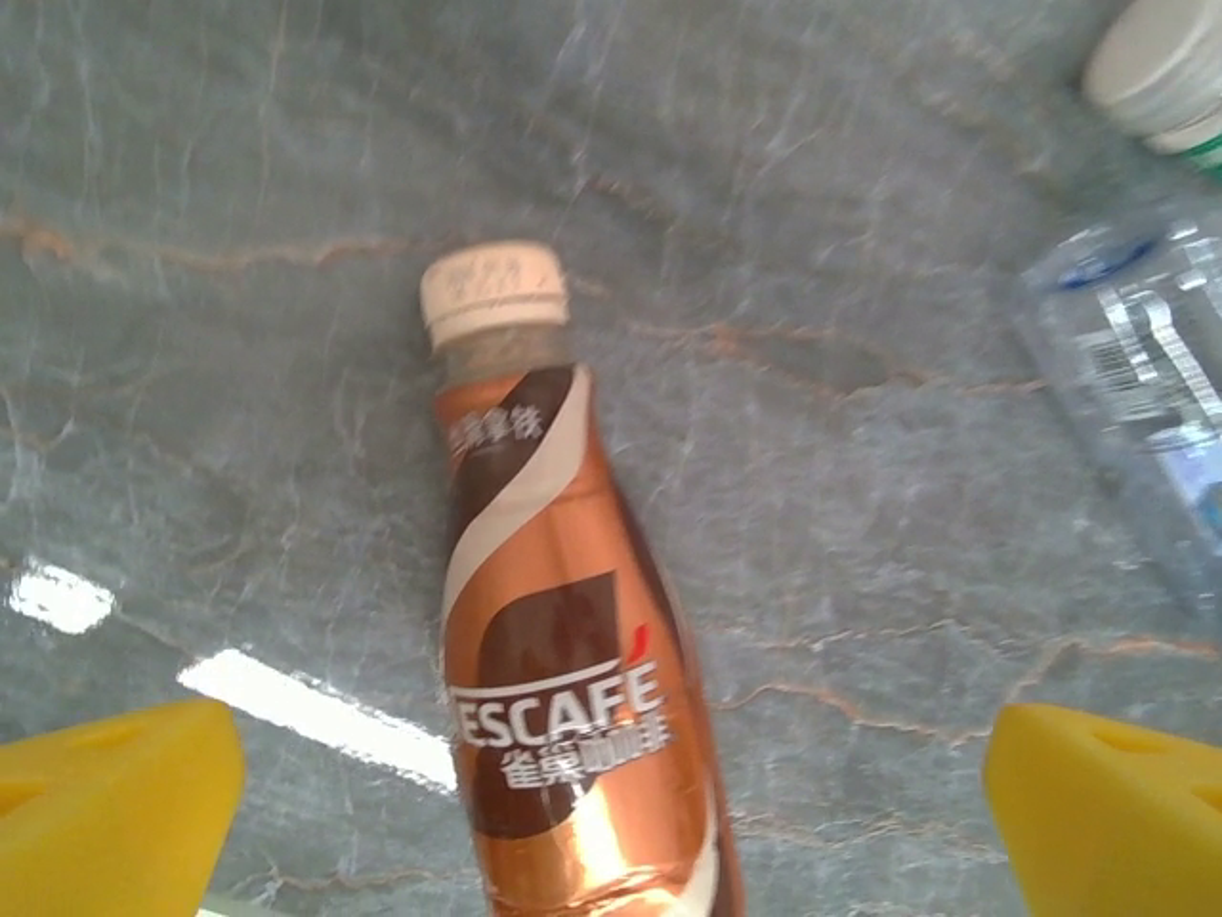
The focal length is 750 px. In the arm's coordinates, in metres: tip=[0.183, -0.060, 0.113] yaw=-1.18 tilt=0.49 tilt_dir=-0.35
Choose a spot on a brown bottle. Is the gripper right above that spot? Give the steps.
Brown bottle: pixel (564, 633)
Where the gripper would land: (512, 607)
Offset right in the image ≈ 0.010 m
Offset up in the image ≈ -0.005 m
Image right, in the arm's axes = (cos(yaw), sin(yaw)) = (cos(-1.18), sin(-1.18)) = (0.381, -0.925)
Image up, in the arm's axes = (-sin(yaw), cos(yaw)) = (0.925, 0.381)
Move = offset right × image right + offset up × image up = 0.010 × (0.381, -0.925) + (-0.005) × (0.925, 0.381) = (-0.001, -0.011) m
Goal = tip + move = (0.183, -0.060) + (-0.001, -0.011) = (0.182, -0.071) m
Length of the move = √((-0.001)² + (-0.011)²) = 0.011 m
Lined up (within 0.02 m)? 0.011 < 0.02, so yes
